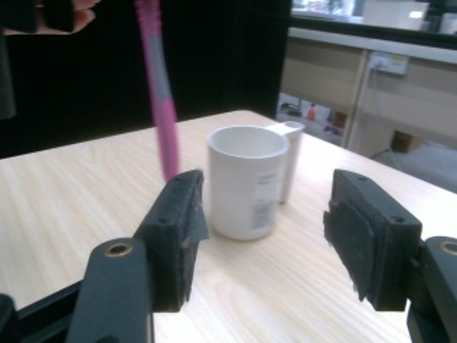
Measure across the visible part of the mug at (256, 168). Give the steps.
True size ≈ 11.3 cm
Edge pixels: (255, 127), (259, 236)
Size in the image = √((259 − 255)² + (236 − 127)²) = 109 px
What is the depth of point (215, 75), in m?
1.31
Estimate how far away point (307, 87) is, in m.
1.88
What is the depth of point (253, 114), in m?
0.68
